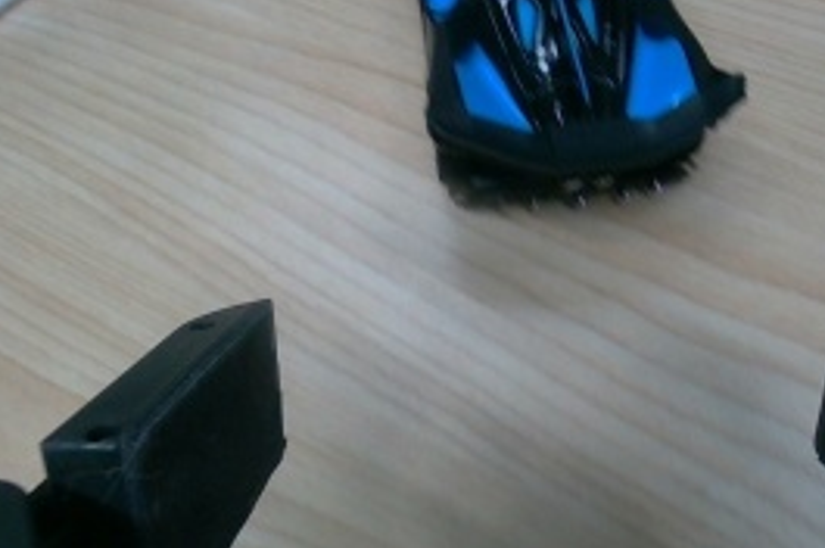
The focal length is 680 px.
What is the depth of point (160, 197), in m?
0.177
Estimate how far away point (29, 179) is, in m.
0.182
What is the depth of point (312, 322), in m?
0.156
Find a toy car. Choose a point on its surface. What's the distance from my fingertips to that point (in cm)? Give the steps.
Where the fingertips would meet: pixel (535, 347), depth ≈ 11.2 cm
Toy car: pixel (580, 94), depth ≈ 14.9 cm
Ahead = object depth − fingertip depth = 14.9 − 11.2 = 3.7 cm
Right of the fingertips ≈ 1.3 cm
Down from the fingertips ≈ -5.3 cm
Total distance = √(ahead² + right² + down²) = √(3.7² + 1.3² + (-5.3)²) = 6.6 cm
